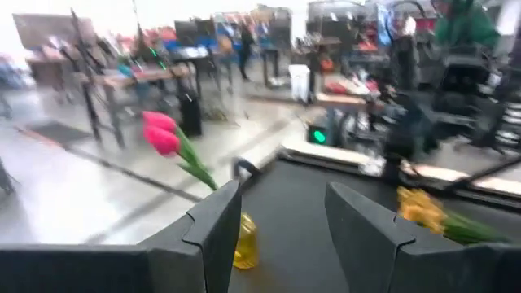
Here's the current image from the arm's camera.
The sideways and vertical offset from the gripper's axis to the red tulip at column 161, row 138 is 149 mm to the left and 55 mm down.
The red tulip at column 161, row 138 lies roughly 293 mm from the fingertips.
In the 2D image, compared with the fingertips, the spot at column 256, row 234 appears lower.
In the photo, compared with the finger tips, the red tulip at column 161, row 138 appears higher.
